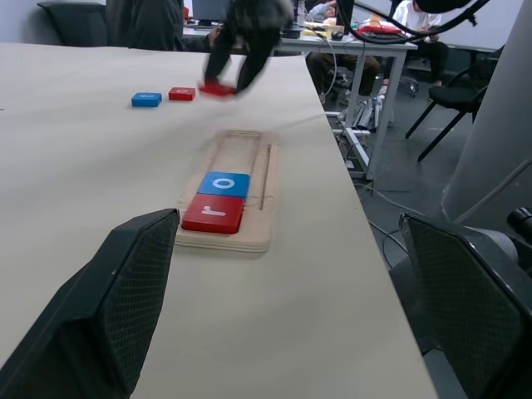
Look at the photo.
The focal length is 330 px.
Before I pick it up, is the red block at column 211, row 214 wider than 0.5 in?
yes
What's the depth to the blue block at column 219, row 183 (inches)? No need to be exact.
approximately 8 in
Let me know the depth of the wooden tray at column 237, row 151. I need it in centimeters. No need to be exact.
approximately 27 cm
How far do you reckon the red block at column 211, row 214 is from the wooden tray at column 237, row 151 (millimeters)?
approximately 102 mm
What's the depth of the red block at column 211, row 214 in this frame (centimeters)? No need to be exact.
approximately 18 cm
